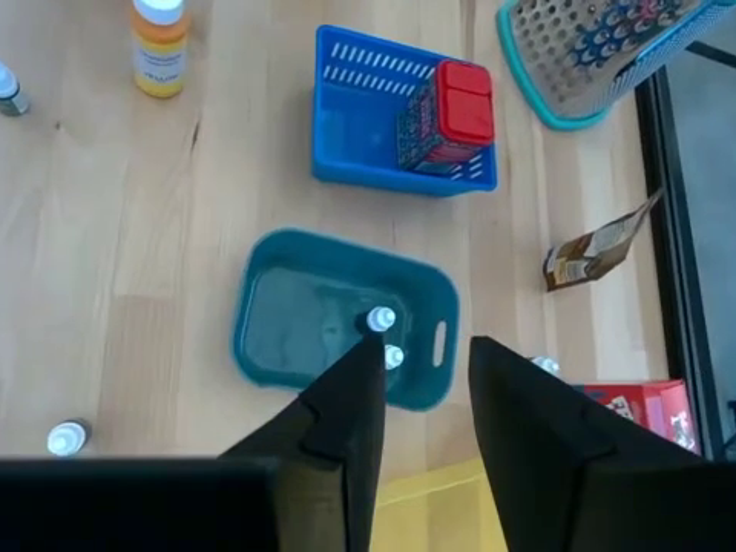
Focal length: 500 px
(1) How far is the spot at column 730, row 36 from me, looking through this camera?
Solution: Estimated at 2.238 m.
(2) Could you check if the grey-blue tray at column 282, row 328 is closer to the camera than 0.15 m?
Solution: No.
(3) depth from camera for the red carton at column 453, row 105
Solution: Its depth is about 0.368 m.
(4) What distance is the spot at column 399, row 52 from the camera at?
Solution: Depth: 0.397 m.
(5) Depth-wise, which is further back, the blue tray at column 359, row 152 or the small bottle at column 381, row 321?
Solution: The blue tray is the more distant one.
